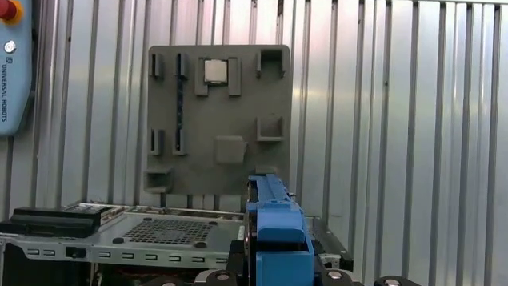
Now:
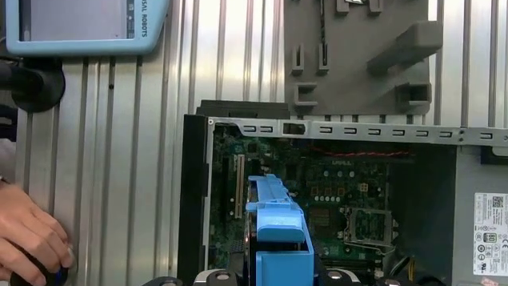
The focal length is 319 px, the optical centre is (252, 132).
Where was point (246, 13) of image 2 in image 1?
[113, 93]
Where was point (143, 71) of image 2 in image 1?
[14, 150]
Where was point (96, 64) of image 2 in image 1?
out of view
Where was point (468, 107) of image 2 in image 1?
[330, 188]
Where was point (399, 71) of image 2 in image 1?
[259, 152]
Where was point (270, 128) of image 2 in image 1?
[53, 251]
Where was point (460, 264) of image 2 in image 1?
out of view
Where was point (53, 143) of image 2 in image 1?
out of view
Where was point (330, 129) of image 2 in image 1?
[109, 254]
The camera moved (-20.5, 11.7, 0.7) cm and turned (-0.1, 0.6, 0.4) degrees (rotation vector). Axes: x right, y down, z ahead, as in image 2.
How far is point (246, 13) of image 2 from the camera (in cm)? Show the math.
Match in image 1: (113, 93)
Lens distortion: small
Without the rotation = (113, 93) rotated by (0.1, -0.6, -0.4) degrees = (109, 93)
Parallax in x = 109 - 246 = -137 px
Pixels from centre = 109 - 252 = -143 px
Depth = (focal length * move right - pixels from centre * move ahead) / parallax = (319 * (-20.5) - (-143) * 0.7) / (-137) = (-6539.5 - (-100.1)) / (-137) = -6439.4 / (-137) = 47.0 cm
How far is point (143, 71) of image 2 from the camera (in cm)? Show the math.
Match in image 1: (14, 150)
Lens distortion: small
Without the rotation = (14, 150) rotated by (0.1, -0.6, -0.4) degrees = (9, 151)
Parallax in x = 9 - 143 = -134 px
Pixels from centre = 9 - 252 = -243 px
Depth = (focal length * move right - pixels from centre * move ahead) / parallax = (319 * (-20.5) - (-243) * 0.7) / (-134) = (-6539.5 - (-170.1)) / (-134) = -6369.4 / (-134) = 47.5 cm
